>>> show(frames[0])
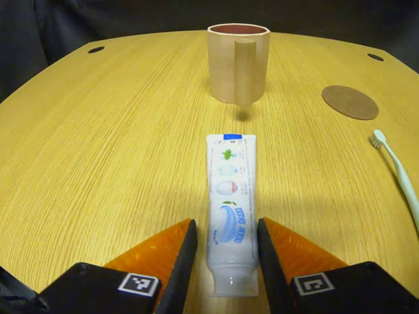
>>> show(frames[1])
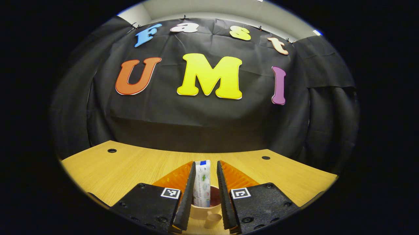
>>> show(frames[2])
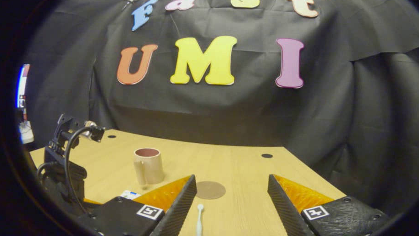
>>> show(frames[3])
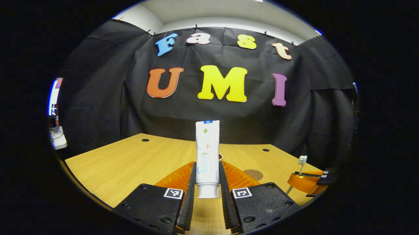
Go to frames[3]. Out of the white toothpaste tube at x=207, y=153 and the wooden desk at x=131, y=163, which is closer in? The white toothpaste tube.
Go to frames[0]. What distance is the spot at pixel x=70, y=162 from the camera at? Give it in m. ~0.193 m.
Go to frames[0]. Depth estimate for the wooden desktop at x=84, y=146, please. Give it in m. ~0.208 m.
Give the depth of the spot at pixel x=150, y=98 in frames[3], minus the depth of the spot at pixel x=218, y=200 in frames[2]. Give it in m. 0.329 m.
